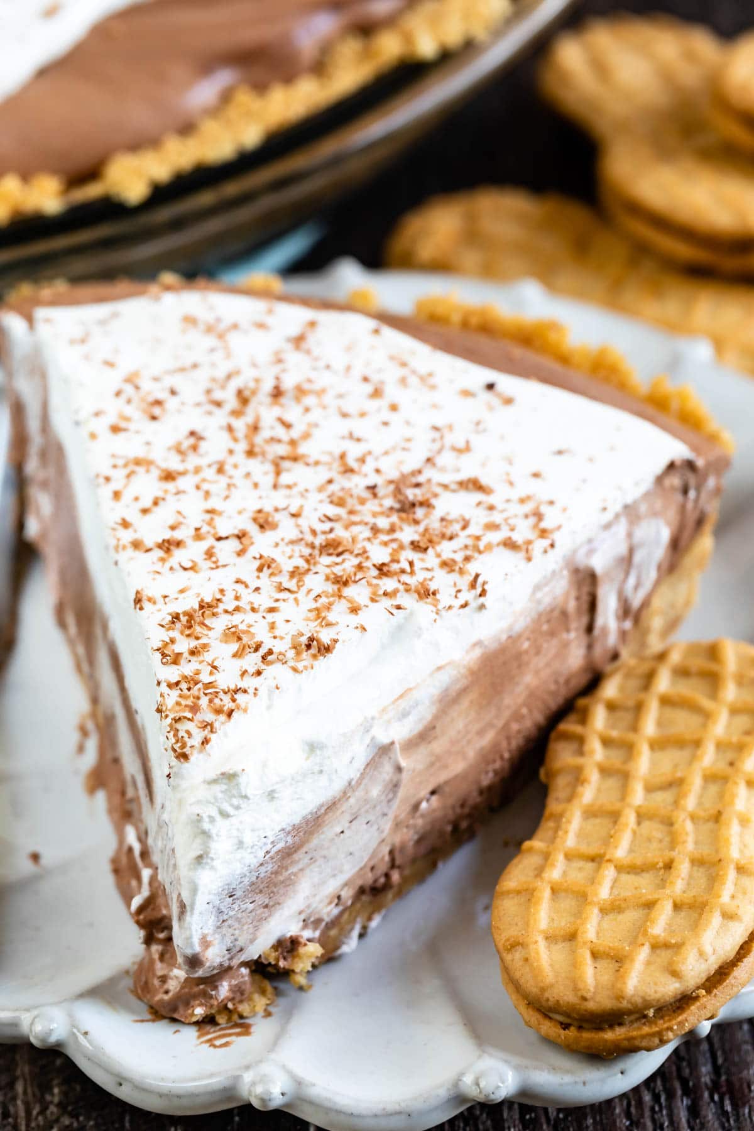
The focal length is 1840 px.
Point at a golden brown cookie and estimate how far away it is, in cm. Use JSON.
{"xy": [631, 73], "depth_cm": 49.9}
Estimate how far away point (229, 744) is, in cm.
31.9
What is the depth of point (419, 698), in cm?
33.4
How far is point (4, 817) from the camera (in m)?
0.361
